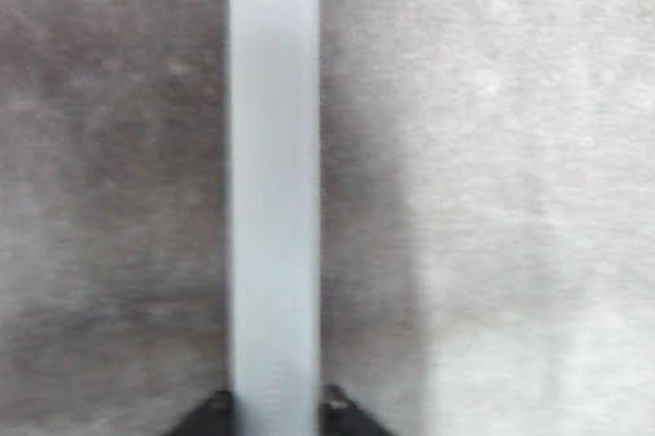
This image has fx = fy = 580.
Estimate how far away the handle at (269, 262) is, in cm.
12.1
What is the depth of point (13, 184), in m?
0.126
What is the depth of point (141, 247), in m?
0.132
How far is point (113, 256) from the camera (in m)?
0.130
